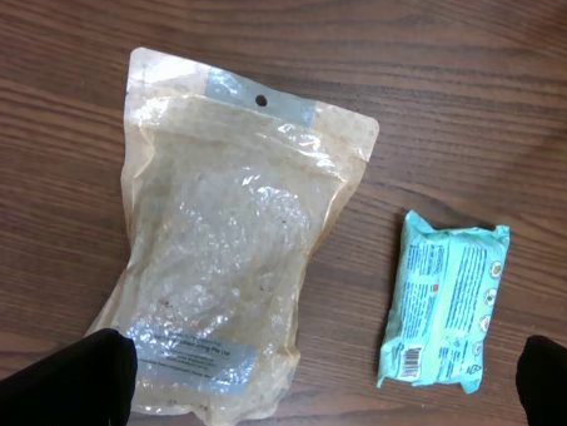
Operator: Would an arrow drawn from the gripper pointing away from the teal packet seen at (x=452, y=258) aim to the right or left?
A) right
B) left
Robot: B)
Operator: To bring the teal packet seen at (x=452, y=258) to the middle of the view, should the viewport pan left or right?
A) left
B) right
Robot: B)
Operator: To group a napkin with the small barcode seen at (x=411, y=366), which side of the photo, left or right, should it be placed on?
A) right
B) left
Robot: A)
